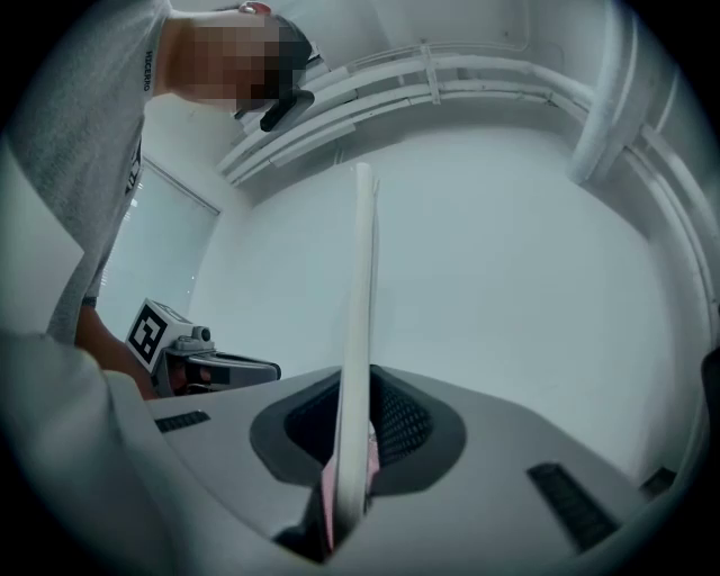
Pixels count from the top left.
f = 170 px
Question: I want to know how far the surface at <278, 297> is from the surface at <447, 228>. No need to be exact. Don't use digits.
Answer: Nine hundred forty-six millimetres

Question: I want to know how far the surface at <449, 228> is from the surface at <500, 374>. No need to be exact. Don't use digits.
Answer: Six hundred sixteen millimetres

Question: I want to know how far the surface at <333, 336> is from the surface at <325, 296>. No need to be exact. Don't use digits.
Answer: One hundred ninety-seven millimetres

Question: From where this photo was taken, how far away is the surface at <500, 374>? No need to be exact. Don't use digits.
Answer: Four hundred sixty millimetres

Question: depth from camera for the surface at <278, 297>
No need to be exact. Don't use digits.
Answer: Nine hundred sixteen millimetres

Question: Which is nearer in depth, the surface at <449, 228> or the surface at <232, 186>?
Answer: The surface at <449, 228>

Question: Tell me the distance between the camera and the surface at <333, 336>. No need to be exact. Don't use digits.
Answer: Seven hundred twenty-one millimetres

Question: i need the depth for the surface at <325, 296>
No need to be exact. Don't use digits.
Answer: Eight hundred millimetres

